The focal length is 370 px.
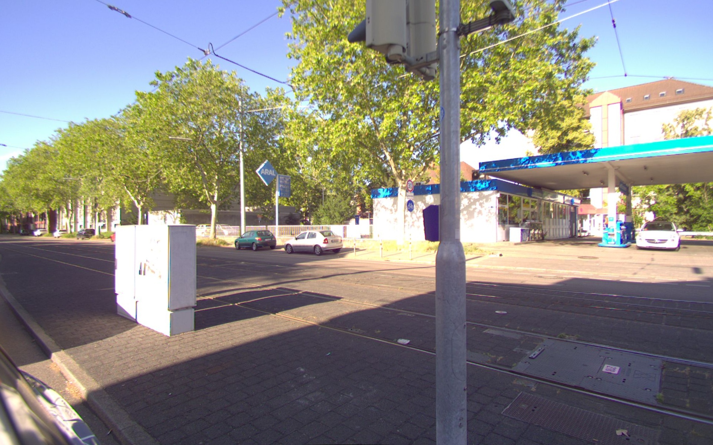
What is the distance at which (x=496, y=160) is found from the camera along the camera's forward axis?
883 inches

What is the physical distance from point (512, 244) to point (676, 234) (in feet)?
24.5

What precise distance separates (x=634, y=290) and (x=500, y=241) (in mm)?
15830

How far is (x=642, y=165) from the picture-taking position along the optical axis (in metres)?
21.0

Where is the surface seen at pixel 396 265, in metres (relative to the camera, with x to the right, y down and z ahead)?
(1.82, 1.74, 15.00)

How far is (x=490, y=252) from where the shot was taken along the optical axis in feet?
57.9

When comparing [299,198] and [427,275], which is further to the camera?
[299,198]

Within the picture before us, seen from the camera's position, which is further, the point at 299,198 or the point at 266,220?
the point at 299,198

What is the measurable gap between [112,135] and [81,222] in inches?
1877

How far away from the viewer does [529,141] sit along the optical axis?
2375 inches

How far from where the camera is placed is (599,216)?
49.8 meters

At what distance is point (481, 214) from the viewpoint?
23284 mm

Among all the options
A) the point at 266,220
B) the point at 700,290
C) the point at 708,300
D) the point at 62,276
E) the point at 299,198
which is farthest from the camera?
the point at 299,198

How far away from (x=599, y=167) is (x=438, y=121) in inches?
960

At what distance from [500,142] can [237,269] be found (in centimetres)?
1574

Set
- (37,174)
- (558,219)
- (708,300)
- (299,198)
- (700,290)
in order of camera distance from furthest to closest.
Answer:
(37,174) > (299,198) > (558,219) > (700,290) > (708,300)

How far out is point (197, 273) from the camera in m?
5.05

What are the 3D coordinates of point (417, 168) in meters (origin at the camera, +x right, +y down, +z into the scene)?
(3.46, -2.66, 19.17)

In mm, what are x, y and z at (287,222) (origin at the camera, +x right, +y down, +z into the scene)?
(-9309, 183, 54524)

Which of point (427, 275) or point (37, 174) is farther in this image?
point (37, 174)

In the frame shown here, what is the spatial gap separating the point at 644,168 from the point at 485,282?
19.6 metres

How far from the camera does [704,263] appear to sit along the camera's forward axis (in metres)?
13.5

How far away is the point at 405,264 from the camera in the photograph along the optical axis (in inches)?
615
